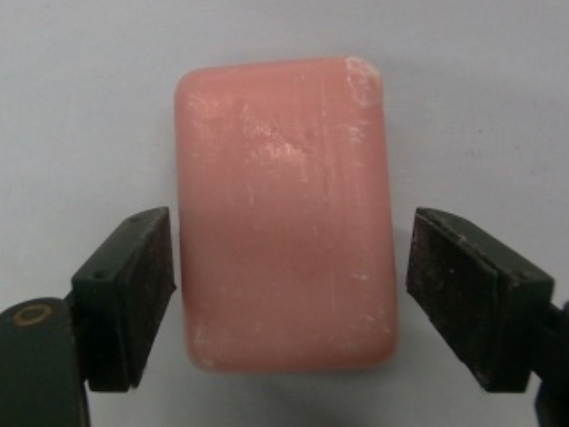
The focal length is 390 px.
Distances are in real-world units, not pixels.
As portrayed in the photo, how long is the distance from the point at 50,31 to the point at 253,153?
90mm

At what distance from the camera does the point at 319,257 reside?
8.8 centimetres

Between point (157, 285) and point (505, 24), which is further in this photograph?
point (505, 24)

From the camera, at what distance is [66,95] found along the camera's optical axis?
12.1cm

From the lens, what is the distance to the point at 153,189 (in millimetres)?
119

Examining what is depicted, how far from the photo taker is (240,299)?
0.087m

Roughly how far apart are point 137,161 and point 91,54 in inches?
1.52

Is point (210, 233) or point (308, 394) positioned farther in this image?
point (308, 394)

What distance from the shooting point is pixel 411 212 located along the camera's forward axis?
117mm

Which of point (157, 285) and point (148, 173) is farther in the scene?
point (148, 173)

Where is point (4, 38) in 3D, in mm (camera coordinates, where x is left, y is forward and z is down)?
(93, 122, -58)

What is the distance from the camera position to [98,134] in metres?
0.120

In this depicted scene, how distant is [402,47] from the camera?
0.390 feet

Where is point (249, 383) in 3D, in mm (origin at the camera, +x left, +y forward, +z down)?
(11, 116, 51)

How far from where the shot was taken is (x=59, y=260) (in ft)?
0.388

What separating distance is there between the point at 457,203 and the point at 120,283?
96 mm

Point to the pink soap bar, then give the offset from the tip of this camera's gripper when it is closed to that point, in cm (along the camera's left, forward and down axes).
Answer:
(288, 214), offset (0.1, -2.5, -0.6)

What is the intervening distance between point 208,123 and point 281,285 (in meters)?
0.041
